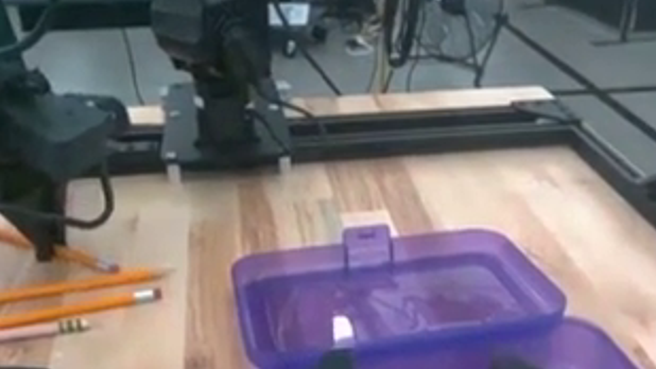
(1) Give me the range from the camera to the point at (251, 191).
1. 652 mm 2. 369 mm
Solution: 1
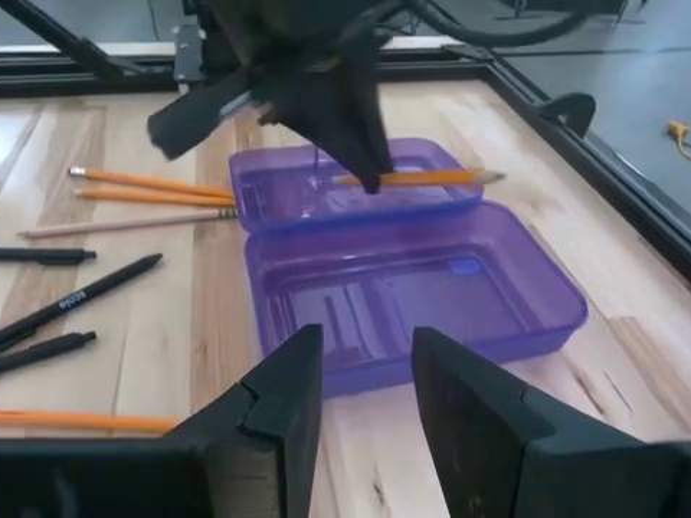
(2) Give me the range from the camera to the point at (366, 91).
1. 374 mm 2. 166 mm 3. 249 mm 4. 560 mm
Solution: 3
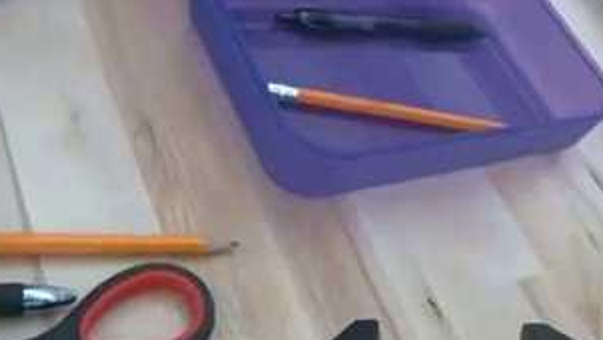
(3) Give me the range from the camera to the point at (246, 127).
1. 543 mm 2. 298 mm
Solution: 2
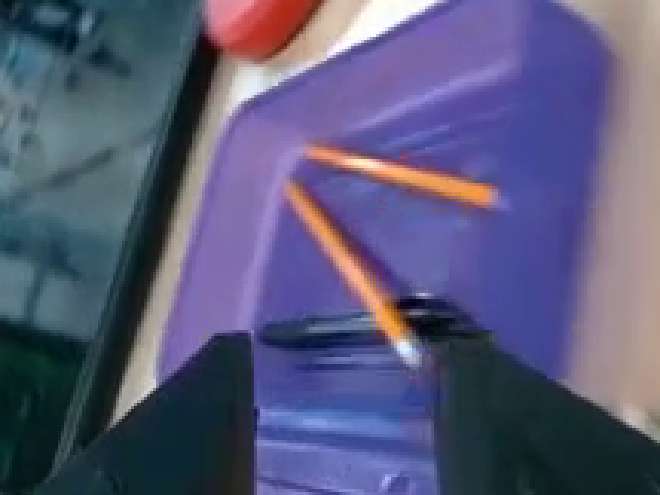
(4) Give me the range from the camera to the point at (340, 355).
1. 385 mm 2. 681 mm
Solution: 1
